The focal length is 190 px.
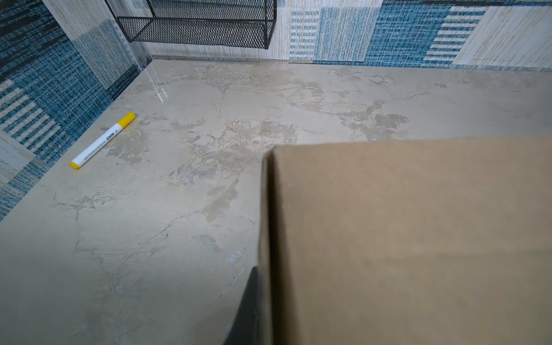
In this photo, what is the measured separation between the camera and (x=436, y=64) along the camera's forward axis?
1.619ft

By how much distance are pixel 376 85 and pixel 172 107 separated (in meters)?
0.459

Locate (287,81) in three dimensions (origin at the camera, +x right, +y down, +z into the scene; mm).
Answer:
(54, -192, 463)

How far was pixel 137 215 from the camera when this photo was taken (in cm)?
28.2

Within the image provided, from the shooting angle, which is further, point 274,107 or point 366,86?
point 366,86

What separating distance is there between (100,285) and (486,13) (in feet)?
2.687

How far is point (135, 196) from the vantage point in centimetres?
30.0

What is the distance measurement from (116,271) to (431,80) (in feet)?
2.199

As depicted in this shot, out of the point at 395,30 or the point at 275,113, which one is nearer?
the point at 275,113

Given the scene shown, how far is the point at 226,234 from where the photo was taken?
0.851ft

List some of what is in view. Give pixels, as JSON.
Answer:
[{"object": "upright side wall", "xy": [403, 239]}]

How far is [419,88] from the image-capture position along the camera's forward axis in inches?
16.61

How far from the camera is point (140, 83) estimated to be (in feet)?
1.598

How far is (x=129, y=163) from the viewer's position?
33.9cm

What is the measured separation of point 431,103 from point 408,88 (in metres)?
0.057

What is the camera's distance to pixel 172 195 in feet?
0.976

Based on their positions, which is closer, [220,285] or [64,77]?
[220,285]

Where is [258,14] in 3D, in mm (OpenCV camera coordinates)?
(-16, -334, 454)
